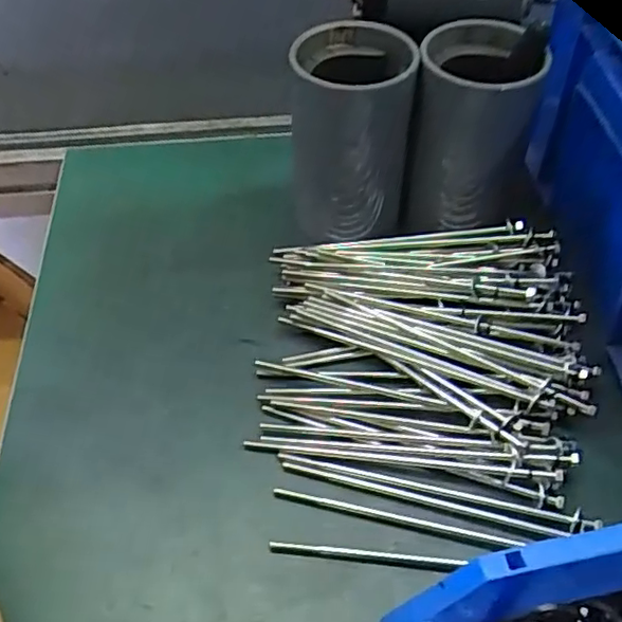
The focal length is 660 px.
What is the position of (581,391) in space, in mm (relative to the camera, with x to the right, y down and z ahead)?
(148, 44, 364)

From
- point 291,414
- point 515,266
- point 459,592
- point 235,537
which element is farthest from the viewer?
point 515,266

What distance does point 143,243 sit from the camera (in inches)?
18.25

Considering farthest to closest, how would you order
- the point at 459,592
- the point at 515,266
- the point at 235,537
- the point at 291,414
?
1. the point at 515,266
2. the point at 291,414
3. the point at 235,537
4. the point at 459,592

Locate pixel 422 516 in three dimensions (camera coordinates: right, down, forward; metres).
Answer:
(0.057, 0.105, 0.339)

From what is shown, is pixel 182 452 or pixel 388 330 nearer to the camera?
pixel 182 452

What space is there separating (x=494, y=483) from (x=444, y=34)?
270 mm

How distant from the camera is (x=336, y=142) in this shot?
1.623ft

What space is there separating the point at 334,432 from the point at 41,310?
0.655 ft

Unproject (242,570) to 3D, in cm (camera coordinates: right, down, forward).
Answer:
(-3.3, 12.6, 32.3)

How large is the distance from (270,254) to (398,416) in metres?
0.147

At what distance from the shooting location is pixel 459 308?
1.323ft

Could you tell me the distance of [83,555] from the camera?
0.327m

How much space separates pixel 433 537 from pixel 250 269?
0.682 feet

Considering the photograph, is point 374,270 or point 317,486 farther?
point 374,270

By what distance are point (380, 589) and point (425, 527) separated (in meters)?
0.040

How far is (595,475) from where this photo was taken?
1.144ft

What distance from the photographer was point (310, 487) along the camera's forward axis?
1.141 feet

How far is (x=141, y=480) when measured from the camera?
353 millimetres

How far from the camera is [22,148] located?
55.0cm

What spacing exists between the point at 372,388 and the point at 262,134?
0.906ft

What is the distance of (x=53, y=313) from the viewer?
1.363ft

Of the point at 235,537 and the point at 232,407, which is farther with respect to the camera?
the point at 232,407
